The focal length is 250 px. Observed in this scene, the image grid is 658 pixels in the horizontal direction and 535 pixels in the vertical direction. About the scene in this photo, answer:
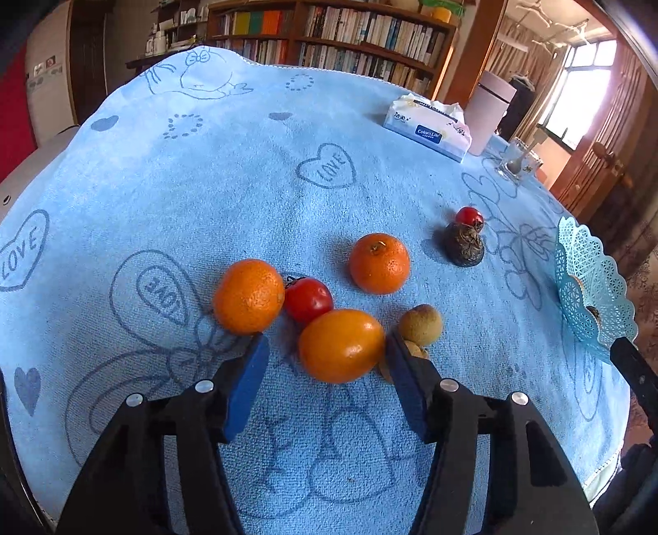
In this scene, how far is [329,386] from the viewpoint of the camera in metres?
0.121

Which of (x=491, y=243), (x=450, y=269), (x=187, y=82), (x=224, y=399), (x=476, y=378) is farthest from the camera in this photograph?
(x=187, y=82)

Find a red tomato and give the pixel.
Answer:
(307, 299)

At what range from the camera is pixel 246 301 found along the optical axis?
10.7 centimetres

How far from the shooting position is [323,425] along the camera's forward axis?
108 mm

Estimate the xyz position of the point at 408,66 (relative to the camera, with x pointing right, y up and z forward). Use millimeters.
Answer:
(389, 975, 869)

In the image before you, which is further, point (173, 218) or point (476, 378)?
point (173, 218)

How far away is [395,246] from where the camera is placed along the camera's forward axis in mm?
147

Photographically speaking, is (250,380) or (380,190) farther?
(380,190)

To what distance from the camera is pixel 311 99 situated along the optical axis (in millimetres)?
330

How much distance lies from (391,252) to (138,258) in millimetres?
167

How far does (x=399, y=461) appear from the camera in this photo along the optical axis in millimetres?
101

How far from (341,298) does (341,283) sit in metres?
0.011

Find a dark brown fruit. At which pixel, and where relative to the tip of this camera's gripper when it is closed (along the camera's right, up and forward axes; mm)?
(463, 243), offset (112, 57, 53)

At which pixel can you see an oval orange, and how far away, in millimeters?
(340, 346), 106 millimeters

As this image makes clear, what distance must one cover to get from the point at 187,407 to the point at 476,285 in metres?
0.211

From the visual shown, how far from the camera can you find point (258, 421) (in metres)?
0.103

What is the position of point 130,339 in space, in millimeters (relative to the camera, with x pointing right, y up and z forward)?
(-111, -38, 108)

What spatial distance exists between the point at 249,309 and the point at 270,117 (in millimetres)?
270

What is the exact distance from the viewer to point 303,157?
231mm
